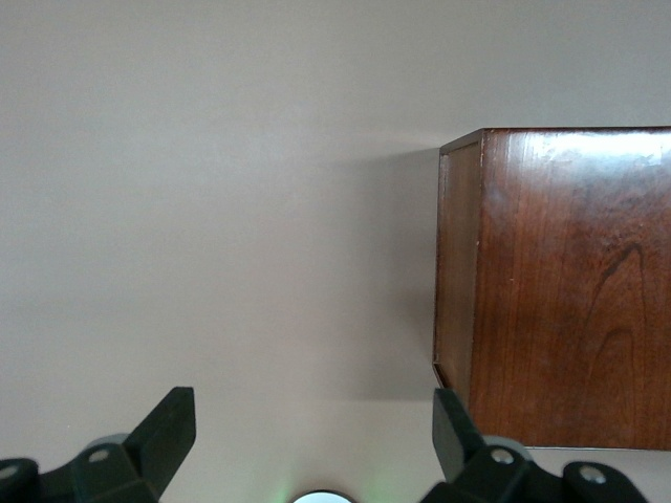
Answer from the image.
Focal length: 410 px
Query: Who's farther from the camera here, the spot at (x=574, y=132) or the spot at (x=146, y=200)? Answer in a sentence.
Result: My answer is the spot at (x=146, y=200).
Query: From where this photo was taken, how far away is the spot at (x=314, y=50)? Tell me briefly.
Result: Around 23.0 inches.
Query: What is the distance between the spot at (x=314, y=50) and the spot at (x=352, y=151), measured point to point? Tell me briefly.
Result: Around 6.0 inches, point to point.
Query: Is the gap between the camera and the spot at (x=352, y=151) smaller than 14 inches? Reply YES or NO.
Result: NO
Query: Could you estimate how far the spot at (x=491, y=119) is from the camera? Answer in a sentence.
Result: Its depth is about 23.2 inches.
Query: Does the spot at (x=28, y=362) lie beyond 61 inches of the camera? Reply YES or NO.
Result: NO
Query: I want to know how far the spot at (x=361, y=232) is from the camera. Answer in a sentence.
Result: Its depth is about 24.6 inches.
